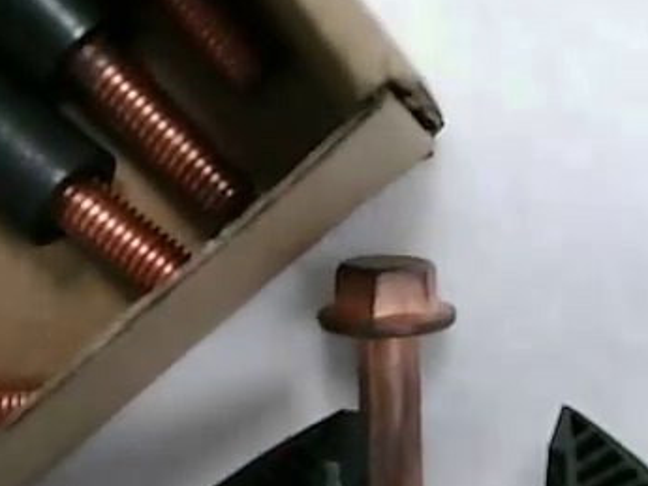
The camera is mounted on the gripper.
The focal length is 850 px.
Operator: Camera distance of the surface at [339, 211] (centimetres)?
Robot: 13.4 centimetres.
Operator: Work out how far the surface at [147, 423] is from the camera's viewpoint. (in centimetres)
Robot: 15.4 centimetres.
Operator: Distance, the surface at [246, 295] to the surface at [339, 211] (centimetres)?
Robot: 2.3 centimetres.
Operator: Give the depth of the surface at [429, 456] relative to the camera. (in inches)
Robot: 5.7 inches.
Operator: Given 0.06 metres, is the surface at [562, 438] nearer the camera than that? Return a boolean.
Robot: False
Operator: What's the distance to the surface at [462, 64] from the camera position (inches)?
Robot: 5.7 inches.
